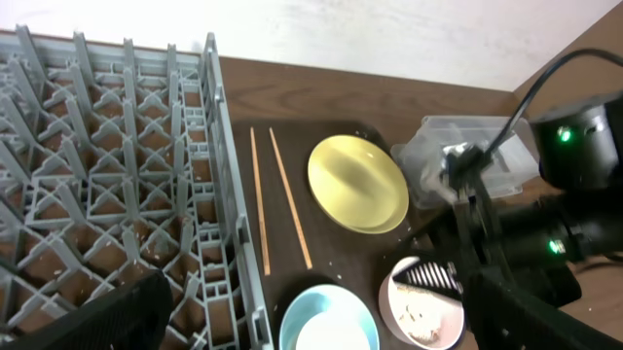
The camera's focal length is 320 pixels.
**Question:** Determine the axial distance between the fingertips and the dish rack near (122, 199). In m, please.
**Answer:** The forward distance from the fingertips along the gripper's pointing direction to the dish rack near (122, 199) is 0.25 m.

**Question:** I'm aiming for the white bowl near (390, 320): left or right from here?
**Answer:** In the photo, the white bowl near (390, 320) is found to the right of the gripper.

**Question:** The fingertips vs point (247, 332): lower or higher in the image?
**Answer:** In the image, the fingertips appear higher than point (247, 332).

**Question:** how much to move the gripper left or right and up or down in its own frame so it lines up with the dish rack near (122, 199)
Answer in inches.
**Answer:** The in-plane displacement from the gripper axis to the dish rack near (122, 199) amounts to 9 in to the left and 5 in down.

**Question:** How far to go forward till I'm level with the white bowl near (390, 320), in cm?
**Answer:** Ignoring sideways offset, the white bowl near (390, 320) is ahead of the fingertips along the gripper's pointing direction by 21 cm.

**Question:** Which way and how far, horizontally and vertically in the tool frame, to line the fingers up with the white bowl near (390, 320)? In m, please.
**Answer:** The sideways and vertical offset from the gripper's axis to the white bowl near (390, 320) is 0.10 m to the right and 0.28 m down.

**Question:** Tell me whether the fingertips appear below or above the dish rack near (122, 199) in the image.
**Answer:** In the image, the fingertips are below the dish rack near (122, 199).

